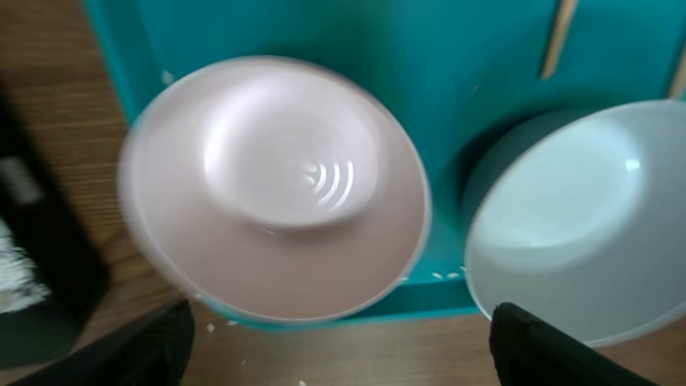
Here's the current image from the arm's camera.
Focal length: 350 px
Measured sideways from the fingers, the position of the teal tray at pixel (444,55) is 47 mm to the right.
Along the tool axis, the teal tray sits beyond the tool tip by 103 mm.
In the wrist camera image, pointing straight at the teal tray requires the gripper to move up.
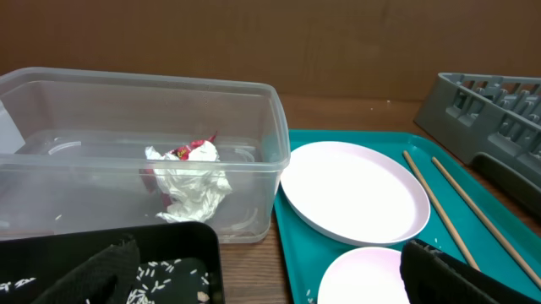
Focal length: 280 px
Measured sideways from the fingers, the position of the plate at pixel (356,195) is 110 mm to the right.
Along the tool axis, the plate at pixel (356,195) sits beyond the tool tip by 224 mm.
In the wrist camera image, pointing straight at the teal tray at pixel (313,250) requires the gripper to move down.
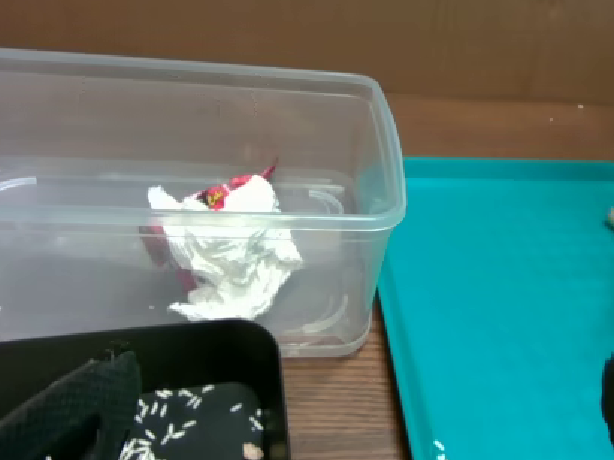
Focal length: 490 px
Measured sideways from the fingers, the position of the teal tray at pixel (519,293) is 103 mm to the right.
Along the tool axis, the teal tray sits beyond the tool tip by 208 mm.
